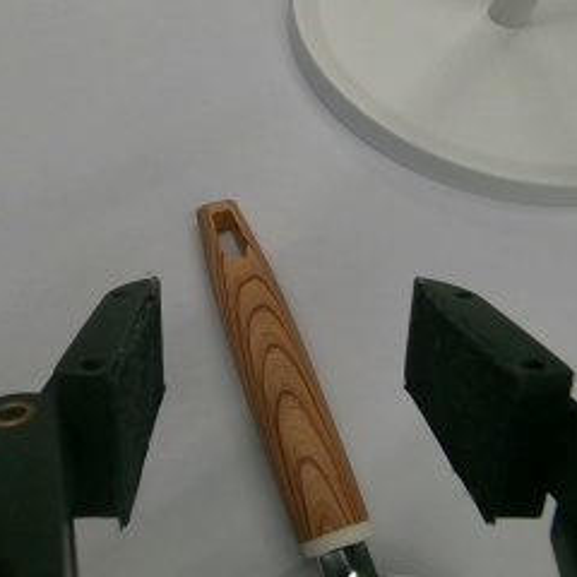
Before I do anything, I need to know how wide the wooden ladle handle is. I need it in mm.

21 millimeters.

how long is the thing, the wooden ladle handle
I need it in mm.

116 millimeters.

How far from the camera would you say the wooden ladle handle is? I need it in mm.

154 millimeters.

